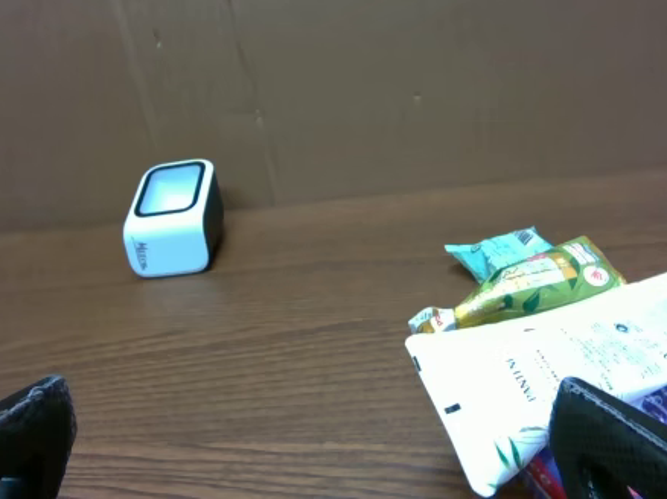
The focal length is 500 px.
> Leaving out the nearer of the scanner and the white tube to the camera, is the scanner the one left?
yes
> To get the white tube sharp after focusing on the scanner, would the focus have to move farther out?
no
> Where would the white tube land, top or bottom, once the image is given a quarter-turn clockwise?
bottom
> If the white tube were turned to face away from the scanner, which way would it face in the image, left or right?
right
